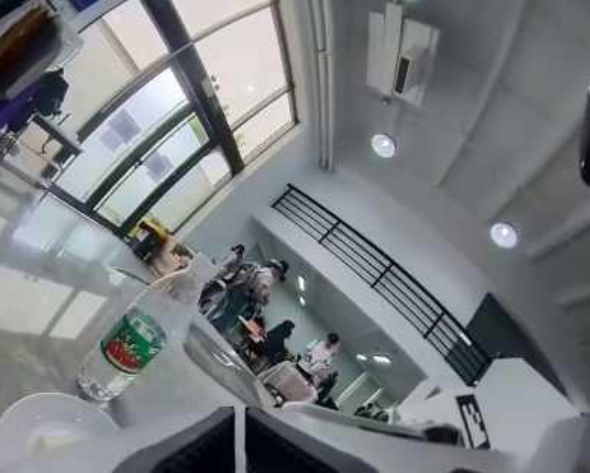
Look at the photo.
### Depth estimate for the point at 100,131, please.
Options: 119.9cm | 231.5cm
231.5cm

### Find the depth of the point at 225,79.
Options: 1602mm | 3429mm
3429mm

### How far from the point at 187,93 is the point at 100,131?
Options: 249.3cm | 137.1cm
137.1cm

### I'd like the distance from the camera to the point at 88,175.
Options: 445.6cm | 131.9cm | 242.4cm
242.4cm

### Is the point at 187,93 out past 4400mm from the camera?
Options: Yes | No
No

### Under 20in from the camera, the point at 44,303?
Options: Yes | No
Yes

